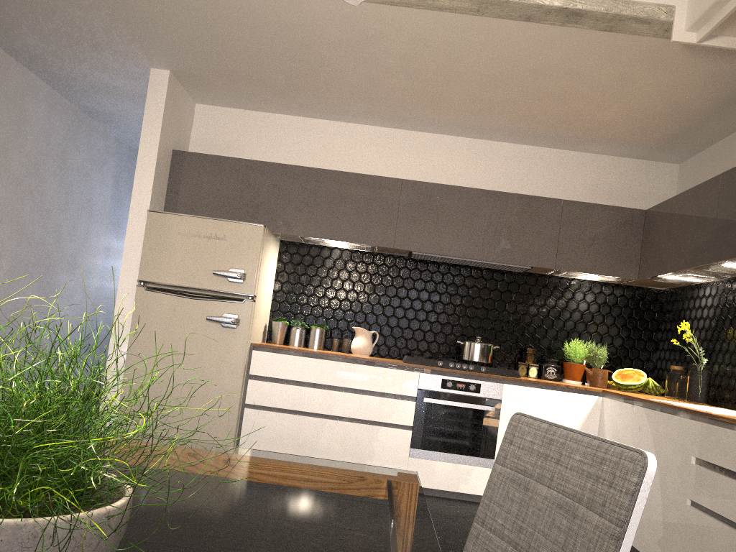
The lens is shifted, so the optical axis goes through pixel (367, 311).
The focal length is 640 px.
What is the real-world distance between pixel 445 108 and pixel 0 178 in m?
3.33

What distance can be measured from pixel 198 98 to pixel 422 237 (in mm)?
2113

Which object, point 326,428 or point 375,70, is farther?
point 326,428

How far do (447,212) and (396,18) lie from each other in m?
1.64

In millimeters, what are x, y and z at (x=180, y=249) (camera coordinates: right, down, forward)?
(-1290, -427, 4384)

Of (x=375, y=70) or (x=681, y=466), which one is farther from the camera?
(x=375, y=70)

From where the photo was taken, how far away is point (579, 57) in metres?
3.53

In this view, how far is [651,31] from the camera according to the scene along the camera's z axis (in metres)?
3.17

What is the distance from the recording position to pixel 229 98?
4943 mm

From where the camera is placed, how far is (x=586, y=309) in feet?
16.5

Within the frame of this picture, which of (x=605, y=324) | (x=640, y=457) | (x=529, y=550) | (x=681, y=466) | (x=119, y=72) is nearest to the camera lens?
(x=640, y=457)

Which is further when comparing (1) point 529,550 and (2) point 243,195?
(2) point 243,195

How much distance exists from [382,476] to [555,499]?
49cm

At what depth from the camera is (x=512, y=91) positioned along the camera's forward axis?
4.11 m

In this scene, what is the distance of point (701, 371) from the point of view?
4.05m

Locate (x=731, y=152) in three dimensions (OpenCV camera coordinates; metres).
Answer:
(2.45, -1.07, 4.30)

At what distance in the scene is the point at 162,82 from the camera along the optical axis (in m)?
4.52

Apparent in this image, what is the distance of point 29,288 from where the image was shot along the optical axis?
17.4 feet

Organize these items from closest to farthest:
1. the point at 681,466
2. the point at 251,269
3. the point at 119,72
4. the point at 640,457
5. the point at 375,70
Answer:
the point at 640,457 < the point at 681,466 < the point at 375,70 < the point at 251,269 < the point at 119,72

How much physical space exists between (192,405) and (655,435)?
2.90 m

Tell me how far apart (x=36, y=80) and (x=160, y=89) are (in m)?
1.27

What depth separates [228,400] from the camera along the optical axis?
14.2ft

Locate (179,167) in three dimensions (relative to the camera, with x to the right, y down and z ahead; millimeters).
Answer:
(-1416, -1075, 4778)
